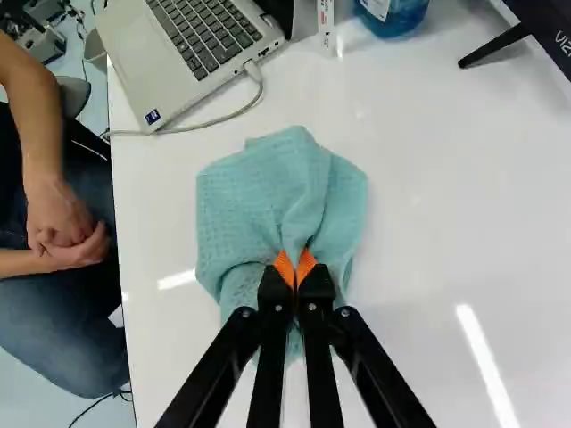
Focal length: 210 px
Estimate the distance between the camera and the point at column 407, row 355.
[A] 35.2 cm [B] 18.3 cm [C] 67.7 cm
[B]

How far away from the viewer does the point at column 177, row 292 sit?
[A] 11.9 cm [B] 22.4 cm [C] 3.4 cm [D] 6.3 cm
[B]

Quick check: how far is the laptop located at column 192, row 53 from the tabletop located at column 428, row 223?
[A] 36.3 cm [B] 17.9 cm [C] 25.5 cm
[A]

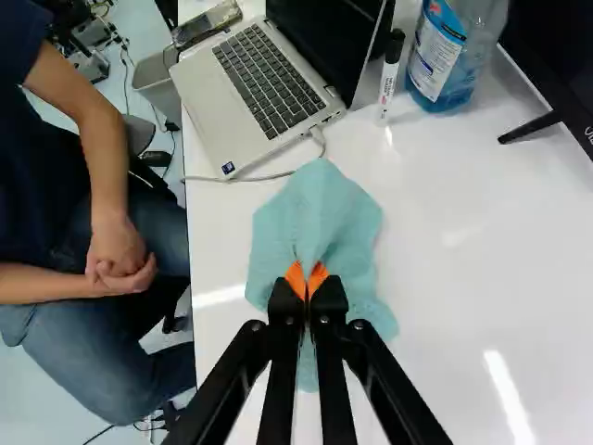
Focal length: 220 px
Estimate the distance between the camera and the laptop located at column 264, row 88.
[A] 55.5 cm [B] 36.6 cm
[B]

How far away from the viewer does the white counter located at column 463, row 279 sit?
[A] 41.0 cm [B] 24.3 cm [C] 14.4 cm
[B]

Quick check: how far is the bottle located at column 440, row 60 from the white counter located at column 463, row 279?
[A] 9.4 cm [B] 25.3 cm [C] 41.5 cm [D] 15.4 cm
[B]

